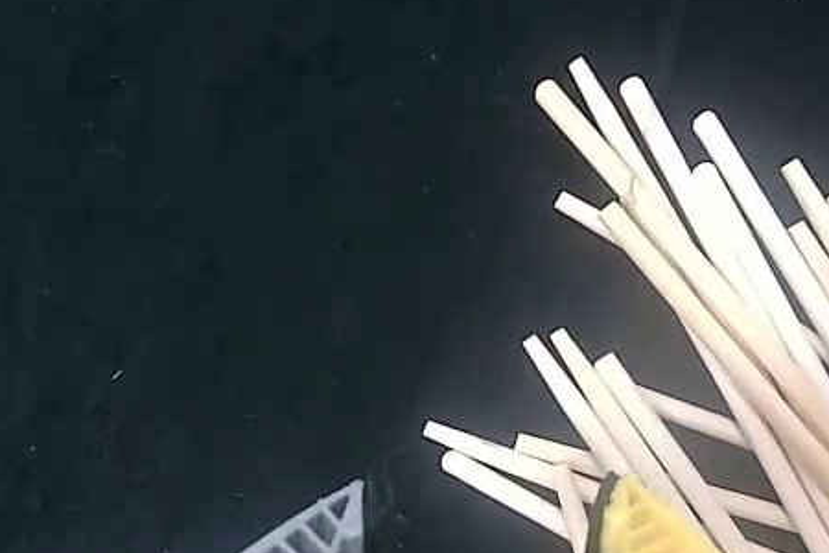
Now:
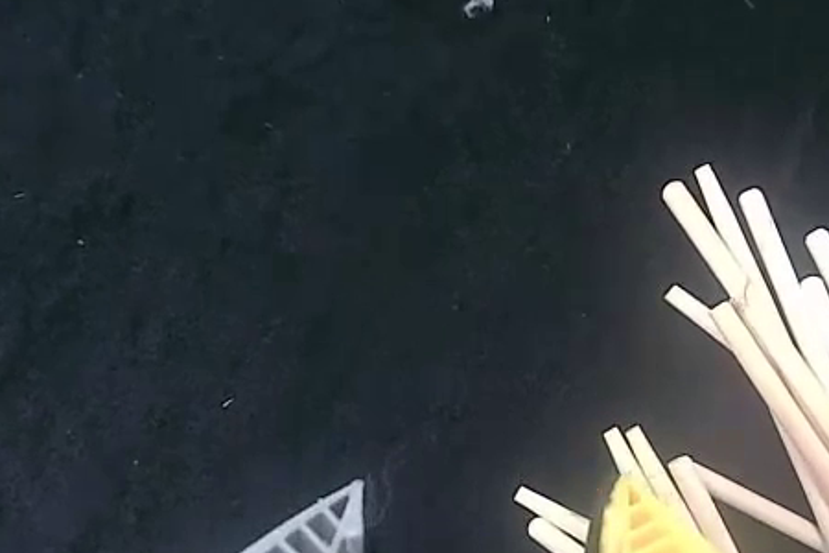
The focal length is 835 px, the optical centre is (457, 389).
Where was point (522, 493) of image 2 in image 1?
[431, 427]
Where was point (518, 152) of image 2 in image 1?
[383, 72]
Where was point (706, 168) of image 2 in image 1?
[580, 61]
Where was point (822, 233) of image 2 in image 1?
[709, 116]
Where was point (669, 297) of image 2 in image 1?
[558, 205]
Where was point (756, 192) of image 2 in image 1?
[636, 81]
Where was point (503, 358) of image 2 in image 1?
[396, 292]
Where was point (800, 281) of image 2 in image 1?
[692, 169]
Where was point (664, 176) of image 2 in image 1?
[535, 75]
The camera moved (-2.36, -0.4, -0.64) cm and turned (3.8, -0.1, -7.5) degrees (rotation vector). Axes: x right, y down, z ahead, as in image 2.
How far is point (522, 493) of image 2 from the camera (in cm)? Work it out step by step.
In image 1: (431, 427)
Lens distortion: small
Corrected for the turn = (431, 427) rotated by (-3.8, 0.1, 7.5) degrees = (424, 479)
Shift in x = 424 - 522 = -98 px
Pixels from centre = 424 - 457 = -33 px
Depth = (focal length * move right - pixels from centre * move ahead) / shift = (835 * (-2.36) - (-33) * (-0.64)) / (-98) = (-1970.6 - 21.12) / (-98) = -1991.72 / (-98) = 20.3 cm
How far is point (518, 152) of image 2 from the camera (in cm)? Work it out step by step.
In image 1: (383, 72)
Lens distortion: small
Corrected for the turn = (383, 72) rotated by (-3.8, 0.1, 7.5) degrees = (424, 127)
Shift in x = 424 - 518 = -94 px
Pixels from centre = 424 - 457 = -33 px
Depth = (focal length * move right - pixels from centre * move ahead) / shift = (835 * (-2.36) - (-33) * (-0.64)) / (-94) = (-1970.6 - 21.12) / (-94) = -1991.72 / (-94) = 21.2 cm
